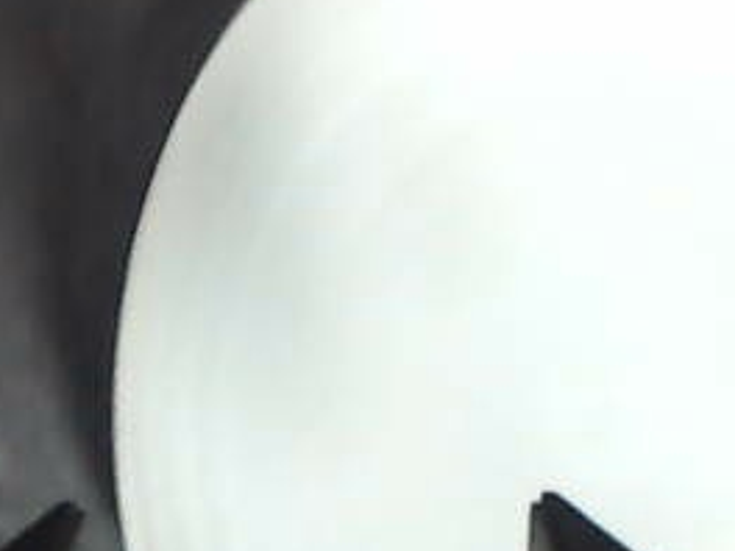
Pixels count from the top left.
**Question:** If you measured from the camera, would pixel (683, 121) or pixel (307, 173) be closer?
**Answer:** Pixel (307, 173)

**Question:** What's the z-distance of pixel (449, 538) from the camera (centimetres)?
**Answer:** Approx. 23.8 cm

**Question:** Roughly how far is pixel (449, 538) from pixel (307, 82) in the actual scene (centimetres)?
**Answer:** Approx. 8.9 cm

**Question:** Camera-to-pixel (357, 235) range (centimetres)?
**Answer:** Approx. 23.6 cm

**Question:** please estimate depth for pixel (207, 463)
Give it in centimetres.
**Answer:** Approx. 21.5 cm

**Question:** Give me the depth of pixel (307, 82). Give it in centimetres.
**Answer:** Approx. 22.9 cm

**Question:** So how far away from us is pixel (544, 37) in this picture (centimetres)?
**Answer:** Approx. 25.4 cm

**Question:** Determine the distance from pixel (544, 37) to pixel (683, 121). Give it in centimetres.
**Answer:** Approx. 3.6 cm

